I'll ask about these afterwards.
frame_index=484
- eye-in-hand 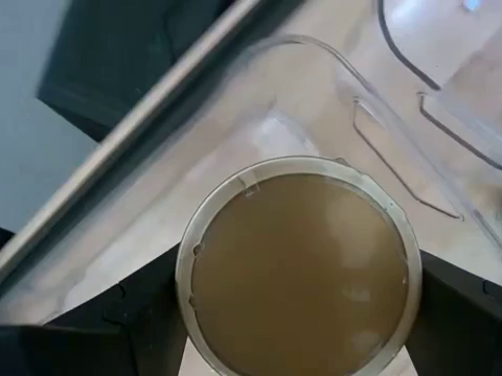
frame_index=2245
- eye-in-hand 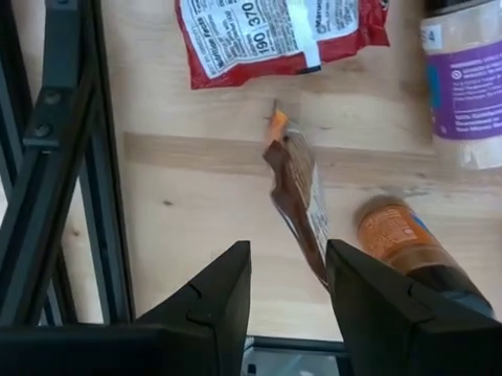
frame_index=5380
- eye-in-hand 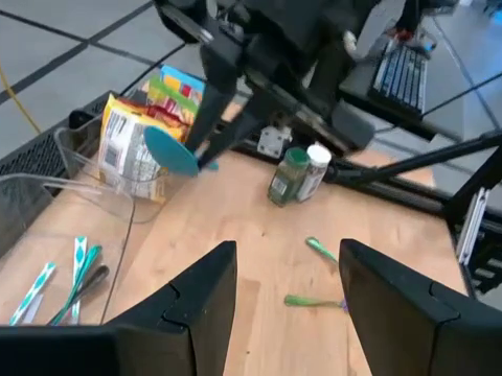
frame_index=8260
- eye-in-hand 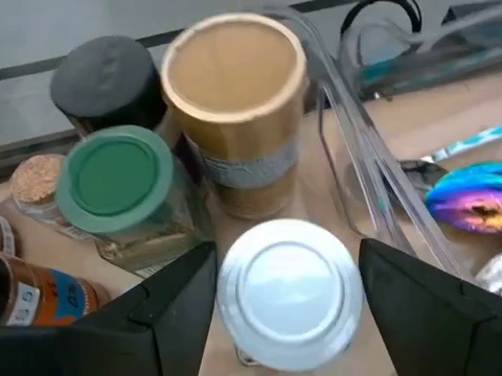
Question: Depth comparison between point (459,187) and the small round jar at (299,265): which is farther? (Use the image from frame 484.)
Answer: point (459,187)

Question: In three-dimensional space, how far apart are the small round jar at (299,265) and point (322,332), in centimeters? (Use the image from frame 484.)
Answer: 1.7 cm

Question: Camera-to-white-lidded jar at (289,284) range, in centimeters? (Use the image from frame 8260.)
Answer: 9.9 cm

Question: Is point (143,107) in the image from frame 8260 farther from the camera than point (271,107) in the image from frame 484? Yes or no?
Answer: no

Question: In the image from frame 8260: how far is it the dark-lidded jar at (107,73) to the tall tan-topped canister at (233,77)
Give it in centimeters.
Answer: 5.2 cm

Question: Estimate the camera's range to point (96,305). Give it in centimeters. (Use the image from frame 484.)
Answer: 6.5 cm

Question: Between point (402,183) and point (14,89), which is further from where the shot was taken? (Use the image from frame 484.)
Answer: point (14,89)

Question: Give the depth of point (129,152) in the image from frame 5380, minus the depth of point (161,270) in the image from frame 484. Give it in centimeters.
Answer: 43.0 cm

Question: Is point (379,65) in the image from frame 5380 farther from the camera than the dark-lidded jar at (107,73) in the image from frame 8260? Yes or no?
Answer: yes

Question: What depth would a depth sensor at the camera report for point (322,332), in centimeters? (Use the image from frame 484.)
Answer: 7.7 cm

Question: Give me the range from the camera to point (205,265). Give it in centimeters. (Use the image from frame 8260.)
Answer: 8.8 cm

